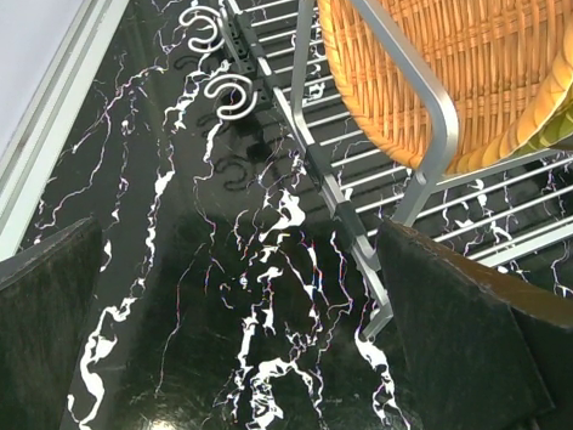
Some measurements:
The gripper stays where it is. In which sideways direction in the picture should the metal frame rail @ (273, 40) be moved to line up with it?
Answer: Left.
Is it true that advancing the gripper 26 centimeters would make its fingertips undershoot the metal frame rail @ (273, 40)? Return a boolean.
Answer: True
